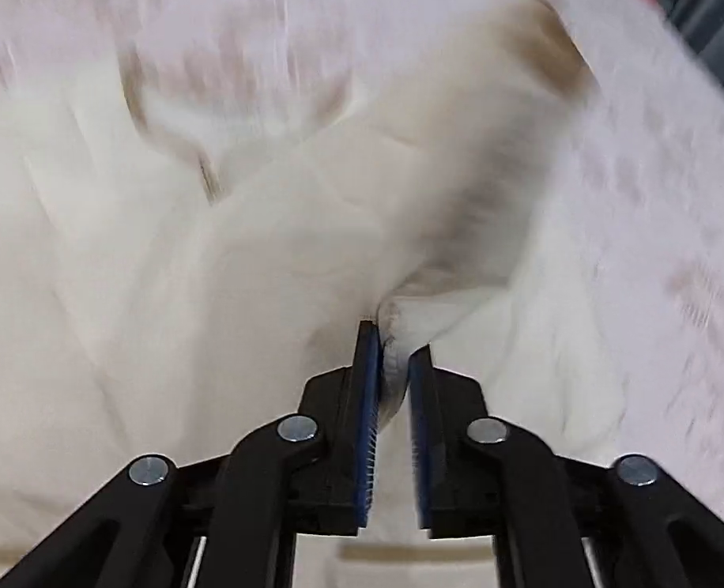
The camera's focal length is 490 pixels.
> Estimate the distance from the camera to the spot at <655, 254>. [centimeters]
Estimated at 46.7 cm.
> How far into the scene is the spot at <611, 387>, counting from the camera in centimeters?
Somewhere near 35.0 cm.
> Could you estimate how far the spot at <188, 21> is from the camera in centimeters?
Roughly 40.9 cm from the viewpoint.
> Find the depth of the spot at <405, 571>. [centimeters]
About 23.4 cm.
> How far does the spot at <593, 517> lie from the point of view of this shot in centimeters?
About 6.4 cm.
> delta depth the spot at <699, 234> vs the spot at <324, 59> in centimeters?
Roughly 8.5 cm farther from the camera.
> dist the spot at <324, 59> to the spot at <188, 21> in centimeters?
Looks like 14.8 cm.
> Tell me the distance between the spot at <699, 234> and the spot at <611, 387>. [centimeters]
Just about 33.5 cm.
